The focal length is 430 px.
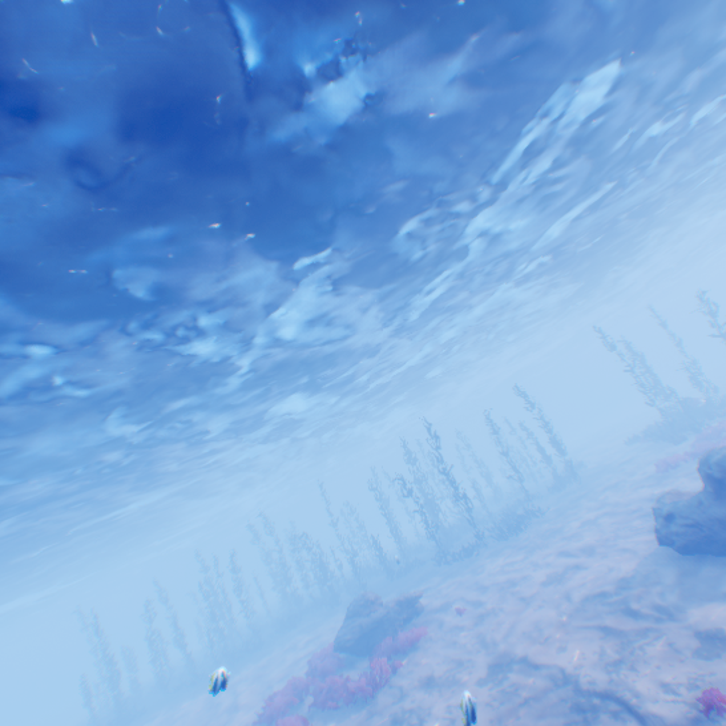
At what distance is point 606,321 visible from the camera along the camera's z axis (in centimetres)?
6436

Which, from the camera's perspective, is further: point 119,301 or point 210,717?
point 210,717

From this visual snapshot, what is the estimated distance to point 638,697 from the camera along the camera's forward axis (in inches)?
291

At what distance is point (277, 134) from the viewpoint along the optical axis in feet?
29.9

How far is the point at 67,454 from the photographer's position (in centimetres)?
1846

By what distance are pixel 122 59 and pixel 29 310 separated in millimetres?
6514

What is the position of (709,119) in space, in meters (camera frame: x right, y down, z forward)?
(14.72, -10.34, 17.63)

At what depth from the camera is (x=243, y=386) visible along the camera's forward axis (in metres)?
20.7

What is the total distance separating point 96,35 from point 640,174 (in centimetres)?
2181

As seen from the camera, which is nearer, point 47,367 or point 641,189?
point 47,367

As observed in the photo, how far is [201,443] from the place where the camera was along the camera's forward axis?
25661 mm

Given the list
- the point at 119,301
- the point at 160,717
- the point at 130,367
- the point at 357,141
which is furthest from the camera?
the point at 160,717

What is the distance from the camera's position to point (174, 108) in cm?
772

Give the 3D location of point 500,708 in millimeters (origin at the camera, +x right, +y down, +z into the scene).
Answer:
(3081, 7690, 9172)

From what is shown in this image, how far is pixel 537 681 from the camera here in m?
9.40

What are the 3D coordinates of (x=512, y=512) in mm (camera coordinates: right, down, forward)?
(9713, 9680, 26852)

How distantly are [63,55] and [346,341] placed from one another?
1585 centimetres

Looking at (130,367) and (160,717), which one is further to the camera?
(160,717)

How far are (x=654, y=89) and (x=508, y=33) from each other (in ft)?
26.5

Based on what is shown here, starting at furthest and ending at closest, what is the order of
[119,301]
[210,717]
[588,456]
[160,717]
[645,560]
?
[588,456] → [160,717] → [210,717] → [645,560] → [119,301]

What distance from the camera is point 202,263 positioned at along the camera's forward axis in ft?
38.2

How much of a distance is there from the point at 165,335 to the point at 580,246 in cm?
2322

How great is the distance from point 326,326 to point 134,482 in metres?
17.0
